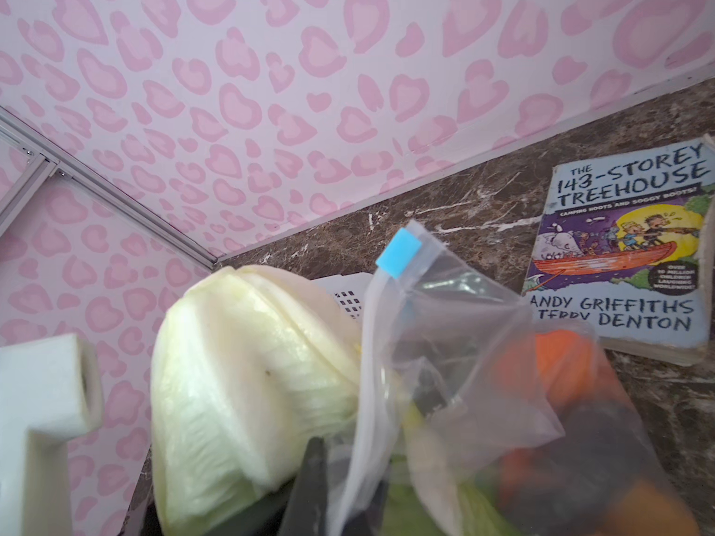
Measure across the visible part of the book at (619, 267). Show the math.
Physical size ≈ 20.0 cm
Opposite edges: (612, 349), (631, 152)
Size in pixels = √((631 - 612)² + (349 - 152)²) = 198 px
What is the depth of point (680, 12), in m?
0.337
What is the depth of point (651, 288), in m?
0.268
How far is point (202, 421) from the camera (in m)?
0.096
